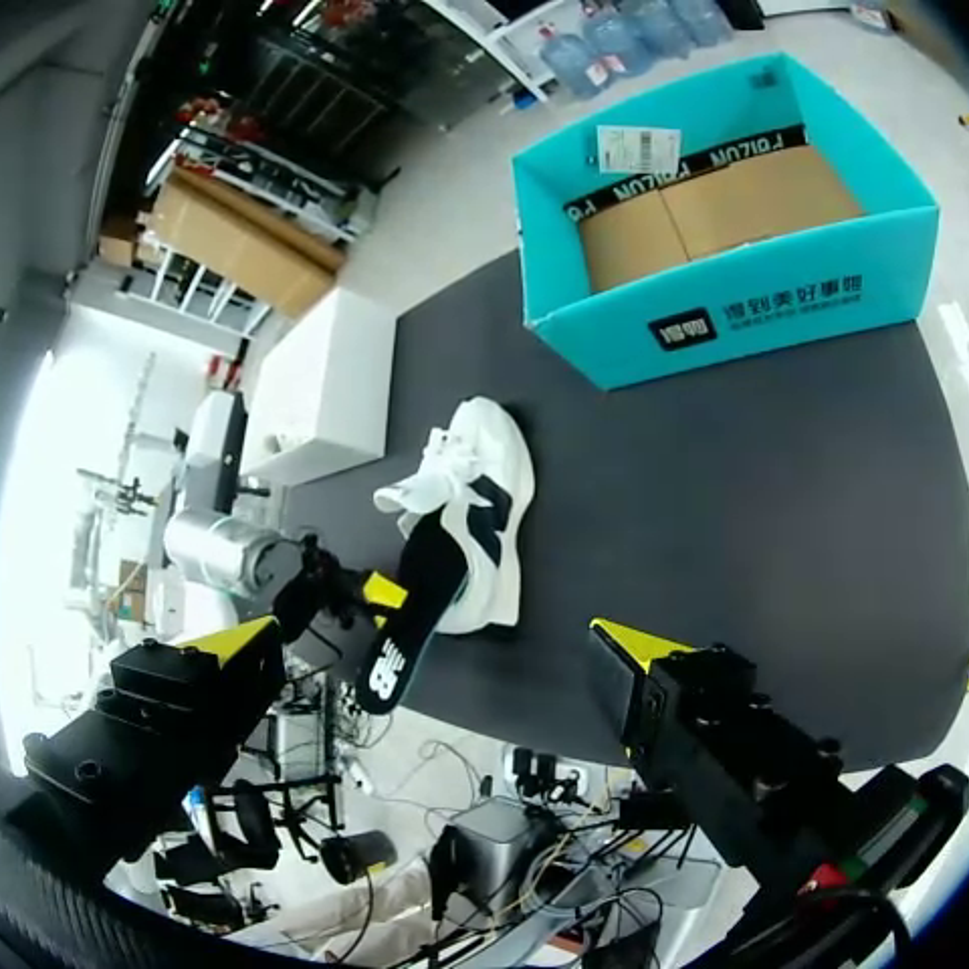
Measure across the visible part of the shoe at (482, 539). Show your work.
True size ~ 23.7 cm
Endpoints: (431, 433), (518, 613)
Size in the image = sqrt((518 - 431)**2 + (613 - 433)**2) = 200 px
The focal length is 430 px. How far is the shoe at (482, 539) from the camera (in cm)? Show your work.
Distance from the camera = focal length * true size / size in the image = 430 * 23.7 / 200 = 51.0 cm
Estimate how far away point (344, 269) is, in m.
3.217
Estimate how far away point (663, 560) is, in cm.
36.9
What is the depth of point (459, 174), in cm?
230.2
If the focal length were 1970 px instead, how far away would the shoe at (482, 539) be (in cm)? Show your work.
Distance from the camera = focal length * true size / size in the image = 1970 * 23.7 / 200 = 233.4 cm
